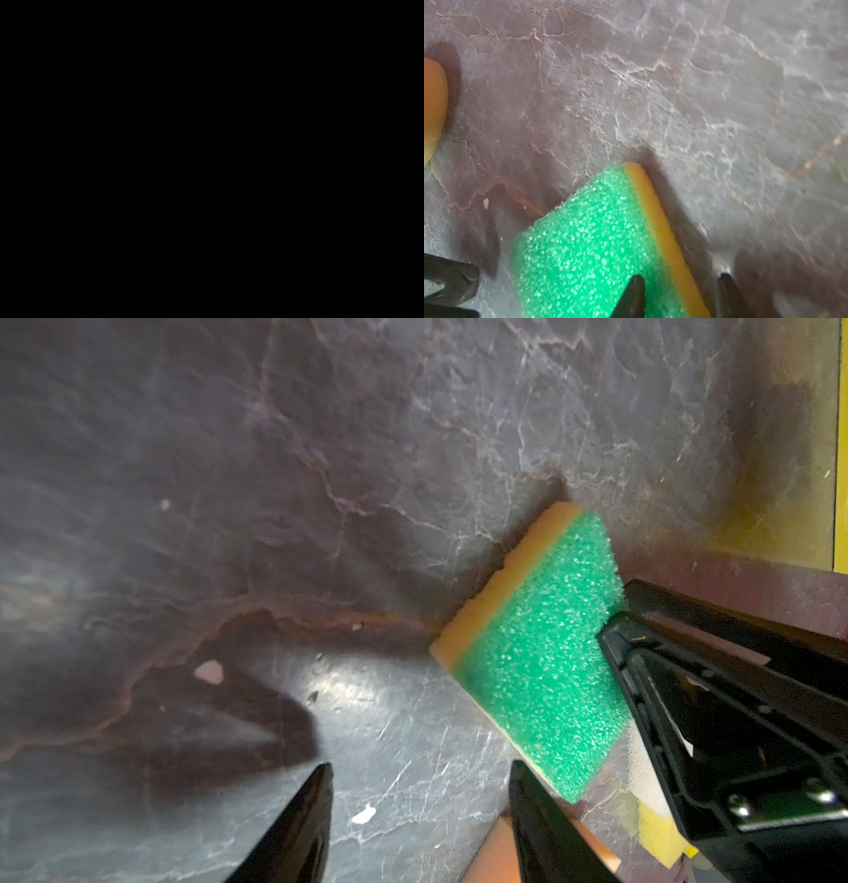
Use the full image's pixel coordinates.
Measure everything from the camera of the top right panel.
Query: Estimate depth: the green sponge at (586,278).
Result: 10.9 cm
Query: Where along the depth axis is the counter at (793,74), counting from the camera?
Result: 9.3 cm
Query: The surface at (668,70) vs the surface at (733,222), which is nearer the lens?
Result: The surface at (733,222)
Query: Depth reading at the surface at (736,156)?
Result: 10.2 cm
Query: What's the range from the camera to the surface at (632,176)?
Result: 11.3 cm
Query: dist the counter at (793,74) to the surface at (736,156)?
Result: 3.7 cm
